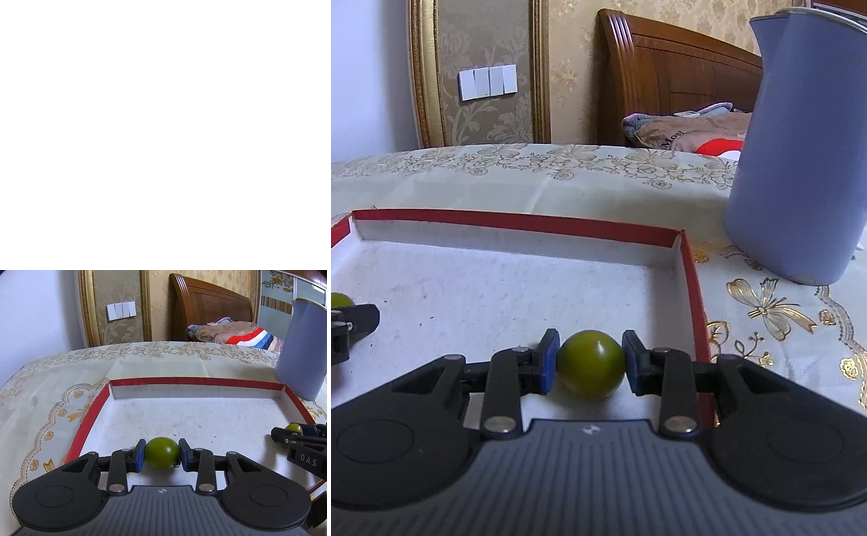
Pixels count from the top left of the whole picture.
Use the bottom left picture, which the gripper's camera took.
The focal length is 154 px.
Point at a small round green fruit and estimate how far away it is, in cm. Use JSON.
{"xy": [162, 455], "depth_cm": 12.4}
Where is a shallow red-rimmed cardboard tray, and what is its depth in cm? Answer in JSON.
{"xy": [90, 421], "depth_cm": 16.7}
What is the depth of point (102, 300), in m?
0.578
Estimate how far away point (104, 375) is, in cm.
30.5
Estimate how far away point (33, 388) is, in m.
0.280
